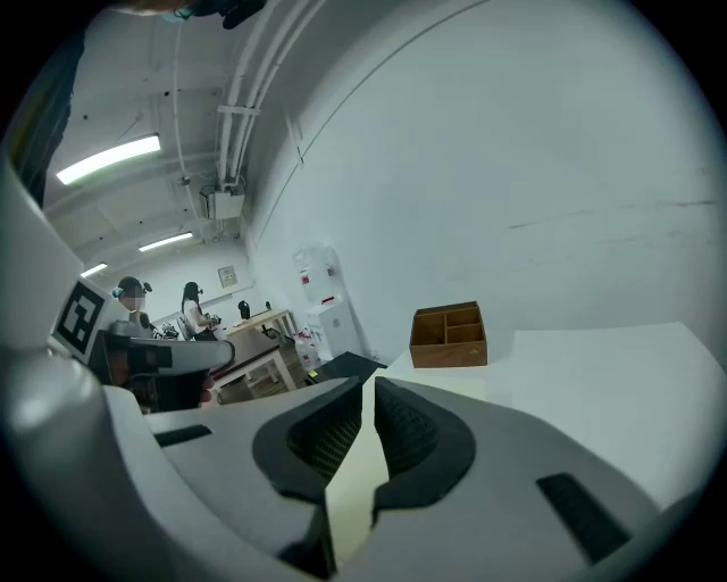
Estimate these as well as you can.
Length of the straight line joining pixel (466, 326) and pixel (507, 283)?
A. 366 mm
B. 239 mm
A
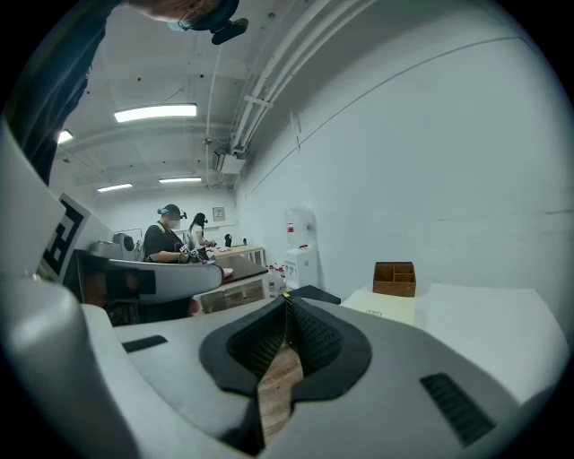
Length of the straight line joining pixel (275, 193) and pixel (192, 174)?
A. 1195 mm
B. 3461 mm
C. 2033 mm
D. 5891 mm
B
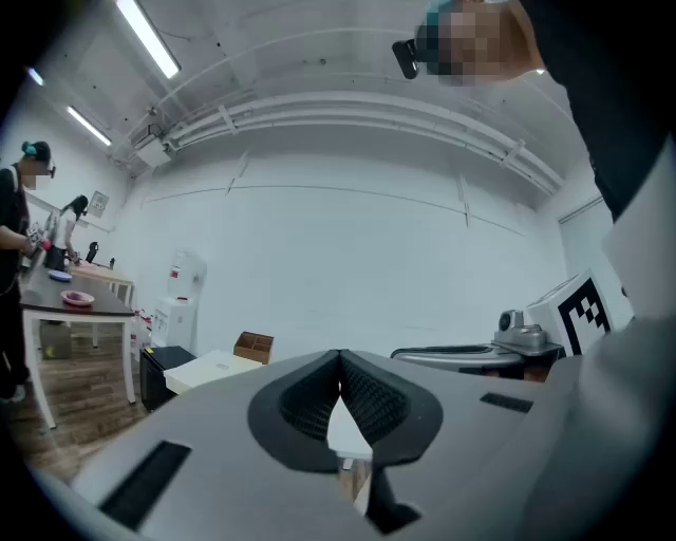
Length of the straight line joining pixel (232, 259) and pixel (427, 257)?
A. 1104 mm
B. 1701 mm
B
